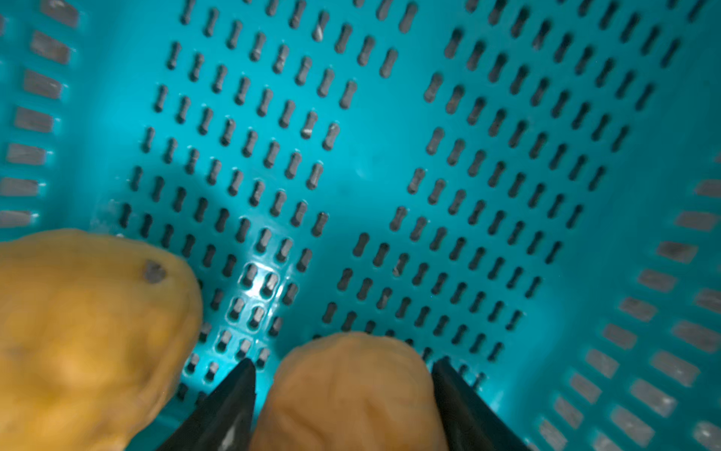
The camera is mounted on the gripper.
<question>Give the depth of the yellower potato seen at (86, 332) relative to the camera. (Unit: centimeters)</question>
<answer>Around 6.2 cm.</answer>
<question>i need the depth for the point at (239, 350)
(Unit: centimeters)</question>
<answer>Looks like 11.1 cm.</answer>
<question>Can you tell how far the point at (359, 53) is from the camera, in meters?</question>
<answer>That's 0.088 m.</answer>
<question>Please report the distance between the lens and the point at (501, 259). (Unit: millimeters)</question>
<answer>It's roughly 101 mm from the lens.</answer>
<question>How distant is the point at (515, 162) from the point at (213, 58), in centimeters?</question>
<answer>Looks like 11.4 cm.</answer>
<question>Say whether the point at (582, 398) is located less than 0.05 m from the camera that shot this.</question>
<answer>Nope</answer>
